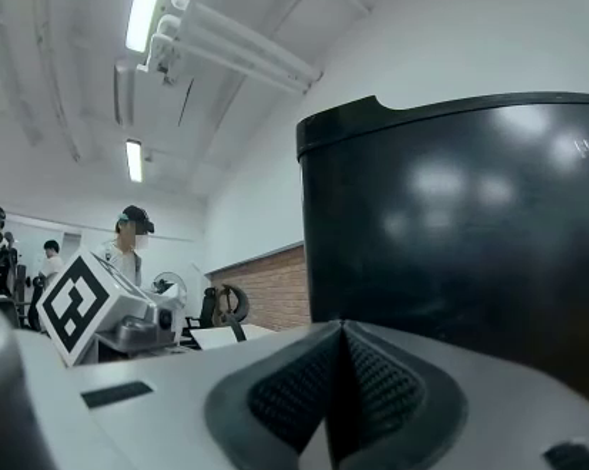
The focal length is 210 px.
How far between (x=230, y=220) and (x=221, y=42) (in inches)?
90.64

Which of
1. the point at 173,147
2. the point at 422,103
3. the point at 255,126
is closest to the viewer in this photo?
the point at 422,103

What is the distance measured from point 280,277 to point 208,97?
222.3 centimetres

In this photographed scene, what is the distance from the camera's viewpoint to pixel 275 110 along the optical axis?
2275mm

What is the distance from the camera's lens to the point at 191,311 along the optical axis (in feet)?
14.489

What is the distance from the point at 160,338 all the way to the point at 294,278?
1723 millimetres

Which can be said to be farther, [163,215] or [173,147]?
[163,215]

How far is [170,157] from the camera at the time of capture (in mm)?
3389

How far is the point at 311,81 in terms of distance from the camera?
5.520ft

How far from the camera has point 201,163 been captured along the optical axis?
3.568 metres

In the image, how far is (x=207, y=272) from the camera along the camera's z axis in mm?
4496

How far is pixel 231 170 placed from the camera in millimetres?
3467

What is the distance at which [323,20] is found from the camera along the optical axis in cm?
131.8

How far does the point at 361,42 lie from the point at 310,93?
0.628 meters

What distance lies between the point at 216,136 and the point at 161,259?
9.368 feet

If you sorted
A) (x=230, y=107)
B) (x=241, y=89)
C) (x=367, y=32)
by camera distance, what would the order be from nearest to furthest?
(x=367, y=32) < (x=241, y=89) < (x=230, y=107)

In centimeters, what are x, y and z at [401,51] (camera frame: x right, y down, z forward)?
(58.2, -109.7, 91.4)

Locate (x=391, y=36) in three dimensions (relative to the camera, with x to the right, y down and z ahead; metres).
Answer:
(0.562, -1.302, 0.973)

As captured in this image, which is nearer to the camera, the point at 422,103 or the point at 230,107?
the point at 422,103

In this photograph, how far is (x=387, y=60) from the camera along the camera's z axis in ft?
3.294

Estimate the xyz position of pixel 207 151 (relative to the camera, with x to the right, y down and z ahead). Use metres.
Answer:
(-1.396, -1.267, 3.236)

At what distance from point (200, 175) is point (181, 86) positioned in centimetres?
218.3

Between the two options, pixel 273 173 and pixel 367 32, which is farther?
pixel 273 173
